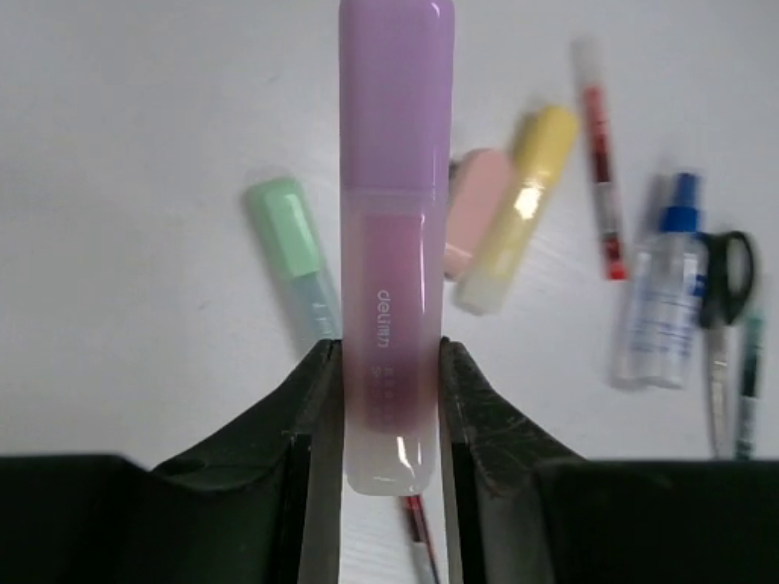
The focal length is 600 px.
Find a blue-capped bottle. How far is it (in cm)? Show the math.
Pixel: (664, 302)
Edges: (649, 384), (688, 173)
Size in pixels = sqrt((688 - 649)^2 + (384 - 173)^2) = 215 px
Real size ≈ 12.7 cm
Distance = focal length * real size / size in pixels = 600 * 12.7 / 215 = 35.4 cm
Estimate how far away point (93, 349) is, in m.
0.25
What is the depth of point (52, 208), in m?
0.24
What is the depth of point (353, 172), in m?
0.14
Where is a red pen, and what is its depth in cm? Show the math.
Pixel: (587, 55)
Edges: (585, 39), (616, 280)
Size in pixels = sqrt((616 - 585)^2 + (280 - 39)^2) = 243 px
Real size ≈ 14.1 cm
Distance = focal length * real size / size in pixels = 600 * 14.1 / 243 = 34.8 cm
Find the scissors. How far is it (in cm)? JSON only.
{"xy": [725, 302], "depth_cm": 38.0}
